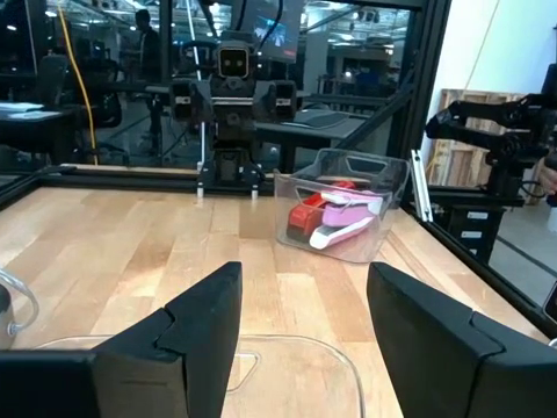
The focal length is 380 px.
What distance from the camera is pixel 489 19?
126.76 inches

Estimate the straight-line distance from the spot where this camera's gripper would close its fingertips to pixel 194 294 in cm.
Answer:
3.9

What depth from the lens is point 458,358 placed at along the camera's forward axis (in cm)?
6.4

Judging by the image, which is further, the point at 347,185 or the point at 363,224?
the point at 347,185

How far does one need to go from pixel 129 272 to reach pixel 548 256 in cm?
320.1

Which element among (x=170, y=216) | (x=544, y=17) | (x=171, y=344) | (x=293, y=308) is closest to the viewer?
(x=171, y=344)

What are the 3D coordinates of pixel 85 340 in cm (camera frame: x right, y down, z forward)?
(-17.7, 12.1, 33.6)

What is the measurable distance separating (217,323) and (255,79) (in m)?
0.55

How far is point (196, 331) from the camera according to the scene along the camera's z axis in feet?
0.21

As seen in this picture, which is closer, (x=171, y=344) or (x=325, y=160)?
(x=171, y=344)

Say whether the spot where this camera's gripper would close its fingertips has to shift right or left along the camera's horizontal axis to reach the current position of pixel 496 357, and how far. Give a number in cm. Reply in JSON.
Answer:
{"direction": "right", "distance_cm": 2.6}

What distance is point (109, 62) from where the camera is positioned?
3141mm

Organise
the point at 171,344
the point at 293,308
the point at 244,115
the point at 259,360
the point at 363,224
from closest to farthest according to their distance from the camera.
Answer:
the point at 171,344
the point at 259,360
the point at 293,308
the point at 363,224
the point at 244,115

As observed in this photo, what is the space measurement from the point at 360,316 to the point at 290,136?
905 mm

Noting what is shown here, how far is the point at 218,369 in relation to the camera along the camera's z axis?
3.08 inches

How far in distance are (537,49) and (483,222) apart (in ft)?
10.85

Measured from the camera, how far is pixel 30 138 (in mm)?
1863

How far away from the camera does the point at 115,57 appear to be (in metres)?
3.14

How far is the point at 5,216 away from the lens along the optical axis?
0.57m

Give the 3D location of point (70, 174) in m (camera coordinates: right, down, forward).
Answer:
(-0.431, -0.071, 0.762)

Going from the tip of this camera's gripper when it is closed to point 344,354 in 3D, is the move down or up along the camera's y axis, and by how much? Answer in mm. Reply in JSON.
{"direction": "down", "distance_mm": 116}

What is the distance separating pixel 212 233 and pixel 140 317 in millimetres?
220

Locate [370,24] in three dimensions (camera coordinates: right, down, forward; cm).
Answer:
(79.3, -158.6, 326.1)

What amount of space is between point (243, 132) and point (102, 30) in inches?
120.45

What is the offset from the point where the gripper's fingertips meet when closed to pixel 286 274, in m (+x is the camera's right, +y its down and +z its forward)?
(0.002, 0.064, 0.373)

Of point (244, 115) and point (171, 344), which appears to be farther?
point (244, 115)

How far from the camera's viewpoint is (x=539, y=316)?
1.401ft
